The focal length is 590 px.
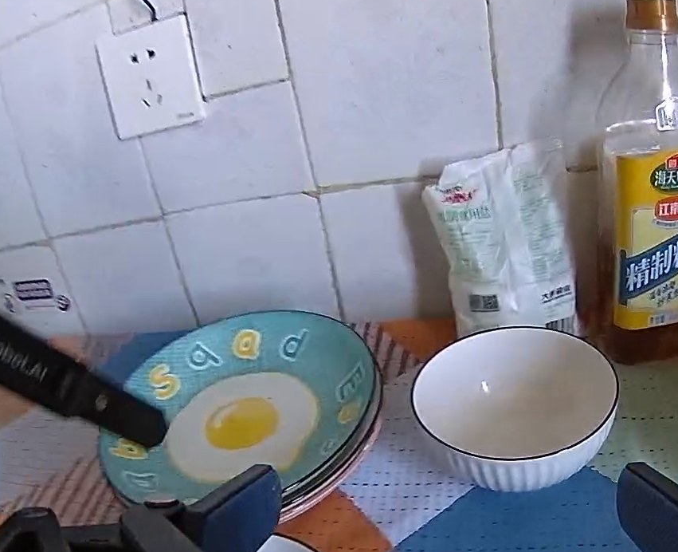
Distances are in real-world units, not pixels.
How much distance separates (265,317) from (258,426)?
0.103 m

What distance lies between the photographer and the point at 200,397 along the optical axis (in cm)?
43.5

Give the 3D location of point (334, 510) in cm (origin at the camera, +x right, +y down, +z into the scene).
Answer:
(-0.6, 14.3, 34.5)

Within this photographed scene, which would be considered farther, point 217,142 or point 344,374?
point 217,142

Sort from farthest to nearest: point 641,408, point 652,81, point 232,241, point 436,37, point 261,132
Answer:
point 232,241 > point 261,132 > point 436,37 > point 641,408 > point 652,81

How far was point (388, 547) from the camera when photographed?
31.0cm

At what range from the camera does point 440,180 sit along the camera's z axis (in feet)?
1.411

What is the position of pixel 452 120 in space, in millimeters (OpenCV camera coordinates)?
(82, -118, 431)

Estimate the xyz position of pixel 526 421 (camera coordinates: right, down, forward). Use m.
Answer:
(0.116, 0.090, 0.348)

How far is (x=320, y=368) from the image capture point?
1.409 ft

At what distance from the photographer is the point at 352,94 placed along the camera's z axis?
1.445 ft

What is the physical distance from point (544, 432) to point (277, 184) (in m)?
0.292

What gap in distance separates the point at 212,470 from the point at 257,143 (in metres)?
0.258

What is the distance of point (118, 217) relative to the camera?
1.788ft

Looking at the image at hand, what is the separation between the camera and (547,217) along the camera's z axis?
0.416 meters

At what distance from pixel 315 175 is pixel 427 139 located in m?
0.096

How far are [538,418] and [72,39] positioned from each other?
0.493 meters

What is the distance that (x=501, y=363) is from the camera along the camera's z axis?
1.209 feet

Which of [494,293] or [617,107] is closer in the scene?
[617,107]

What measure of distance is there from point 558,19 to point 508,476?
31.1 cm

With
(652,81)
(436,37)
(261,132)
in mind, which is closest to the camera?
(652,81)

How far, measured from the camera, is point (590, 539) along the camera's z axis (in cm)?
27.9

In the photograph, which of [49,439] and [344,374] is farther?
[49,439]
